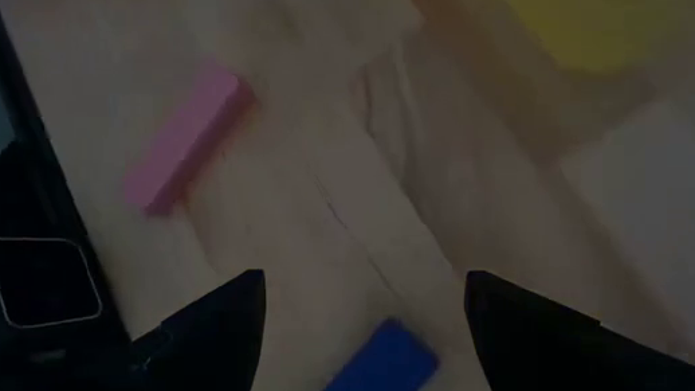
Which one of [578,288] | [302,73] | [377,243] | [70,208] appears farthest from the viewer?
[70,208]

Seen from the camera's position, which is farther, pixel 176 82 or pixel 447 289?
pixel 176 82

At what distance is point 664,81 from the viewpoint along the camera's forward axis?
0.16m

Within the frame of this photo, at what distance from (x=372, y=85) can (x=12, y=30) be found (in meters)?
0.24

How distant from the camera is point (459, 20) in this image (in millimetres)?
184

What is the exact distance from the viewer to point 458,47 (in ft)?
0.60

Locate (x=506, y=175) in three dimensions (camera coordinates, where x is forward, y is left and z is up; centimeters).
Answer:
(17.0, -6.1, 0.8)

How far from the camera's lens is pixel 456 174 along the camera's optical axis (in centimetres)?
17.5

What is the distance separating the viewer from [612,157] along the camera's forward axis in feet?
0.53

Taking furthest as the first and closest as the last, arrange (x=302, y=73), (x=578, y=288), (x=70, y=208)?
(x=70, y=208)
(x=302, y=73)
(x=578, y=288)

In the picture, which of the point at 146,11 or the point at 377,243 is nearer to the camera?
the point at 377,243

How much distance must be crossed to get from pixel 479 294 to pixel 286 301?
0.11 m

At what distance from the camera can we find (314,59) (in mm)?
200

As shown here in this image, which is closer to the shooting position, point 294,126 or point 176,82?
point 294,126

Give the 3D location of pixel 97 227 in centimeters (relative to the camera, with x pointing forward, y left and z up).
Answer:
(22.1, 13.2, -1.7)

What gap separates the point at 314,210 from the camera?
0.19 m

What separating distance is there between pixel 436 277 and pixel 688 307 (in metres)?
0.08

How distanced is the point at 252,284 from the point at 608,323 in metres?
0.13

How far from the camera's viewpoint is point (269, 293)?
0.19m

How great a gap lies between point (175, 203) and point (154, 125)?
0.04 m

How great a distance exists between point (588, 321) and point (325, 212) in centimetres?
12.3

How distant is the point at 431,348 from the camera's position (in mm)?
168

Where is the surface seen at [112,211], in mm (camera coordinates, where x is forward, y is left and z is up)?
(220, 123, -8)
